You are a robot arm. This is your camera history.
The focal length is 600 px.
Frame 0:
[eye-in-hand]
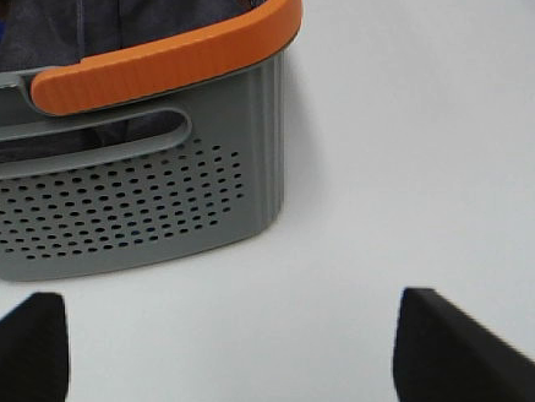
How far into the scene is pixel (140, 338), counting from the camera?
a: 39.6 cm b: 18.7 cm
a
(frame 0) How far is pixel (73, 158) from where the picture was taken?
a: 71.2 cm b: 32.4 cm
b
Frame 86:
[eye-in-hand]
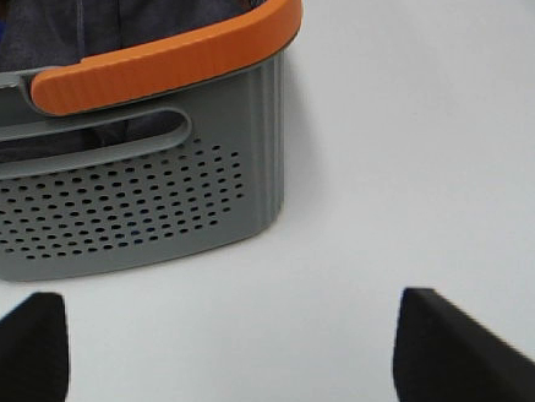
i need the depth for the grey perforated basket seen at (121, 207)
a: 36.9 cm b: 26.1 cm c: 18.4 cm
a
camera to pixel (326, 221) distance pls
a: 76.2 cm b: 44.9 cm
b
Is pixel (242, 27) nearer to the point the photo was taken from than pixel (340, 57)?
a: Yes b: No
a
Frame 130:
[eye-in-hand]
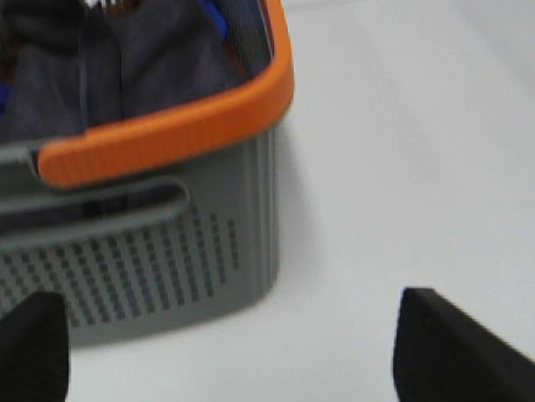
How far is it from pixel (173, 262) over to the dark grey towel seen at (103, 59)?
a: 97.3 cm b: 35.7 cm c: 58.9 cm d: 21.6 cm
d
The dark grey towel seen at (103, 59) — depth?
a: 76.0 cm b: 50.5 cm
b
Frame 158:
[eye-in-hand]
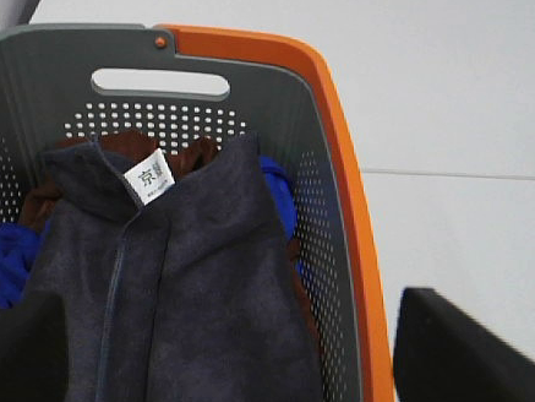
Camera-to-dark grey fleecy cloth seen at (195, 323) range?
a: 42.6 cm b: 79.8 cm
a
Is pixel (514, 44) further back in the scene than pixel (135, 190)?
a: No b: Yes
b
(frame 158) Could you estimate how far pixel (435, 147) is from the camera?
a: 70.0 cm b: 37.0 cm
a
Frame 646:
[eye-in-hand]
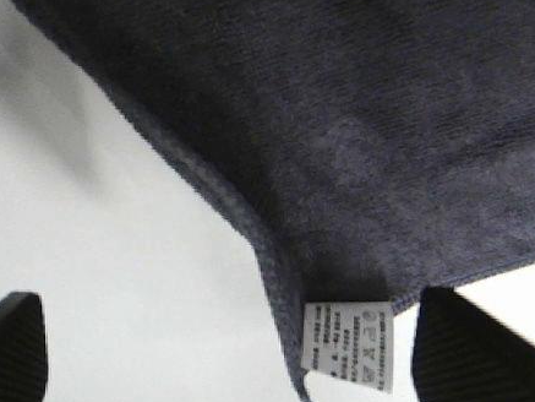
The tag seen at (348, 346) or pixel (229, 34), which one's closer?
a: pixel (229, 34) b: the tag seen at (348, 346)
a
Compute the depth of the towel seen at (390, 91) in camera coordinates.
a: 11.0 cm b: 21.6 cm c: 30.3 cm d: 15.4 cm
d
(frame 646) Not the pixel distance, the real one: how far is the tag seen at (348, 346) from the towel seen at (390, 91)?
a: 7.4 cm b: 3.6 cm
a
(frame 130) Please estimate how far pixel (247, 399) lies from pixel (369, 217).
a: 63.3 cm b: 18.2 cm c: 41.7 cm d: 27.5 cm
b
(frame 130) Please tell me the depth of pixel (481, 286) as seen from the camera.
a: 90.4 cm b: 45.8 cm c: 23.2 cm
b
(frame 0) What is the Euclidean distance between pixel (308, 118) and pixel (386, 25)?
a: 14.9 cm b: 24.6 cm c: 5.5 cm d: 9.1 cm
a
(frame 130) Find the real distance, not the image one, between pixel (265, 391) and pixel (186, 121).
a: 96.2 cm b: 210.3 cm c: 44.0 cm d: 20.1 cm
d
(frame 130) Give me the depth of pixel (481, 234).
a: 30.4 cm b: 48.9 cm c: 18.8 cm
b
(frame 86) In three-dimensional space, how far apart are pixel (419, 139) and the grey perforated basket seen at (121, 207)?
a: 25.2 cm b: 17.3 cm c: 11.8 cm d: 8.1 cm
a
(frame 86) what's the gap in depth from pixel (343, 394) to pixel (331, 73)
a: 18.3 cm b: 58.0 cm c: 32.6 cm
a
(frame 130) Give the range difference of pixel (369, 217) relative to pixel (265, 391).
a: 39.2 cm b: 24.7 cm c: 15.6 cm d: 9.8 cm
d
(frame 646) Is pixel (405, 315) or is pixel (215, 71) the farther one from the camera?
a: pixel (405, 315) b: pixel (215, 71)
a
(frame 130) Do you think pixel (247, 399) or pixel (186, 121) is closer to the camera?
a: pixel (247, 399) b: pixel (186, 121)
b
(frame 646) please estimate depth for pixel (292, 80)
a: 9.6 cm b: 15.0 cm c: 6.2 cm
b
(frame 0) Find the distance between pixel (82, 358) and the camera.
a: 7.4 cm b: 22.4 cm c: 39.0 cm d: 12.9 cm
c
